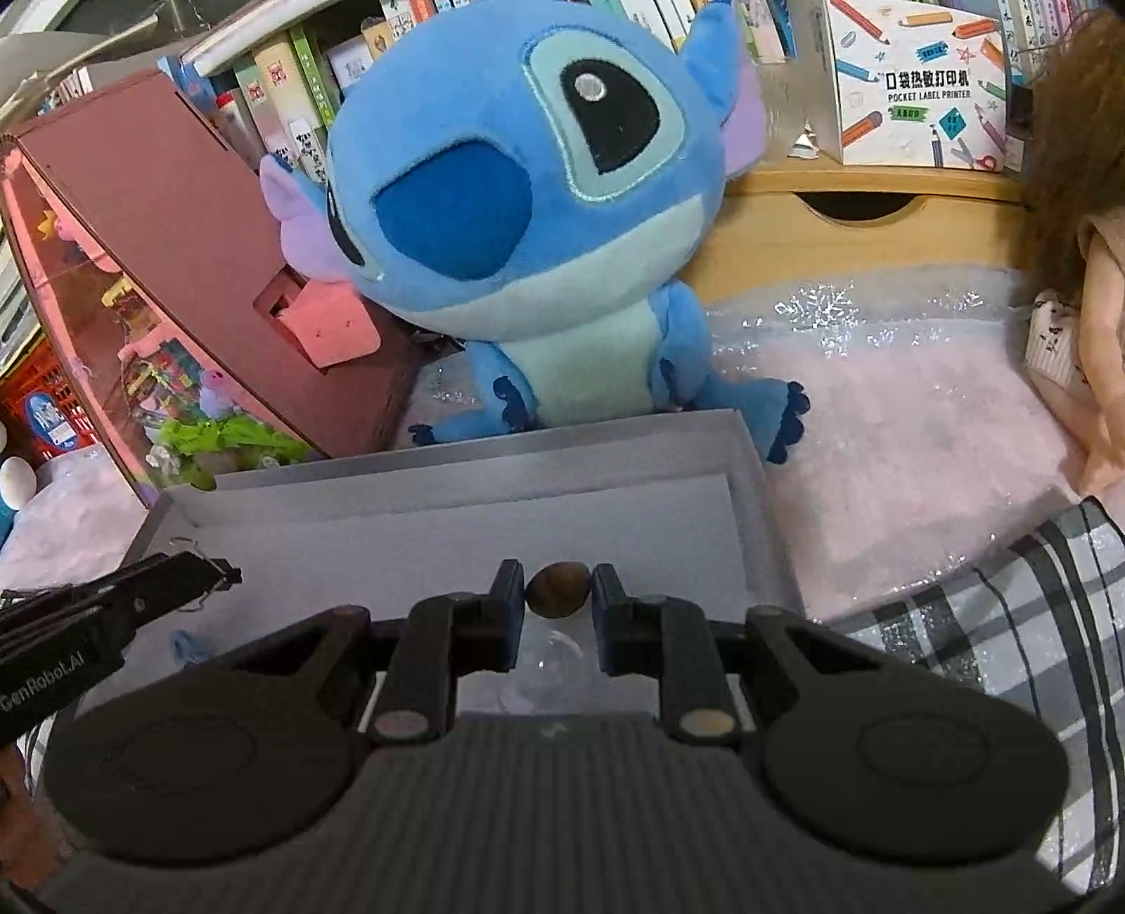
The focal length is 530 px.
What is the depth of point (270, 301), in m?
0.212
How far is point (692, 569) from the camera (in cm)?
17.4
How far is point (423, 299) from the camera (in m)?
0.160
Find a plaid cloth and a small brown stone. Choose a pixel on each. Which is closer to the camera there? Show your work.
Plaid cloth: at (985, 633), depth: about 11.6 cm
Small brown stone: at (557, 589), depth: about 17.1 cm
Comparison: 11.6 < 17.1
Closer: plaid cloth
